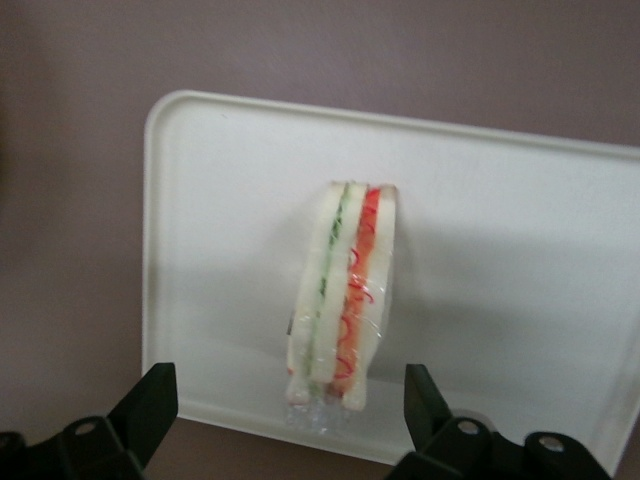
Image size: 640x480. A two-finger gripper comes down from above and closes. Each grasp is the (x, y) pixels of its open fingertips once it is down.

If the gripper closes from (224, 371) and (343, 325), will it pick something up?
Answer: No

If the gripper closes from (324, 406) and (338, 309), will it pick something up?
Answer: No

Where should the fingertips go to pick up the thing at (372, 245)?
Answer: [[285, 281], [402, 302]]

